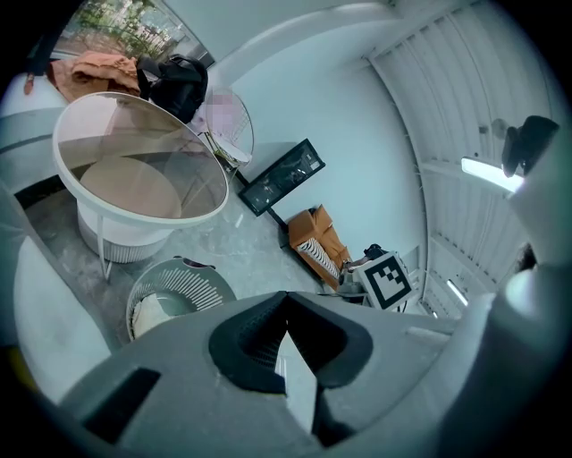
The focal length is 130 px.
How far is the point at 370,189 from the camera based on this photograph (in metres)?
2.01

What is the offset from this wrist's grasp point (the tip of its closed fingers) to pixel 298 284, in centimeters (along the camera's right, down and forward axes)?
(13.0, 67.7, 144.0)

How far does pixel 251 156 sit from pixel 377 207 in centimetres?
226.2

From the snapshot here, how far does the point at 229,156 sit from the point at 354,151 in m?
1.83

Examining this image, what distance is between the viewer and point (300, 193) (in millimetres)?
2020

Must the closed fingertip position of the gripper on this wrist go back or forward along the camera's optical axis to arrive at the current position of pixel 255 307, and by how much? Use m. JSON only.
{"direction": "back", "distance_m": 0.032}

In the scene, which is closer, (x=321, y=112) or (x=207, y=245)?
(x=207, y=245)

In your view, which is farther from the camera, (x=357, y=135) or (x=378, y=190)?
(x=378, y=190)

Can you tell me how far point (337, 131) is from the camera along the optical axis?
162.8 centimetres

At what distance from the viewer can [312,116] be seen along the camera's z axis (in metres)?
1.54

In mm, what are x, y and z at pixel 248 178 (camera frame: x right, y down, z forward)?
(-577, -692, 1917)

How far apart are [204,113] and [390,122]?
2535mm

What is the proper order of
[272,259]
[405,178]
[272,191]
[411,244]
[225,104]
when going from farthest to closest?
1. [411,244]
2. [405,178]
3. [272,191]
4. [272,259]
5. [225,104]

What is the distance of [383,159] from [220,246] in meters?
2.55

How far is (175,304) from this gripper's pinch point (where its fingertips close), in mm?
658

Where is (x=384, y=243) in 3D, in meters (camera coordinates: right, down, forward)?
(2.122, 0.414, 2.536)

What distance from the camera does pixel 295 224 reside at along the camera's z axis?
6.608 feet

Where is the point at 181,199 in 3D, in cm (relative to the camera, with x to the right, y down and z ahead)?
(-51.5, -12.2, 56.1)

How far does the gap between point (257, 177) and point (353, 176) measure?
145.3 centimetres

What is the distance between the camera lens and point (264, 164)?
6.017 feet

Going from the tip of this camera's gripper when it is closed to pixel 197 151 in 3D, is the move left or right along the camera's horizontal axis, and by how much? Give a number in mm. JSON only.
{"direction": "left", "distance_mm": 447}

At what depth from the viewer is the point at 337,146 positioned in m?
1.73

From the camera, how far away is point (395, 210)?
219.9cm

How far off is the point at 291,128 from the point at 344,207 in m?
1.47

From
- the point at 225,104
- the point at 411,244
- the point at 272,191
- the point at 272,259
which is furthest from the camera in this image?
the point at 411,244

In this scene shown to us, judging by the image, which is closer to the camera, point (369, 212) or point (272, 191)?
point (272, 191)

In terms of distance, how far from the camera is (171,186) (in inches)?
21.74
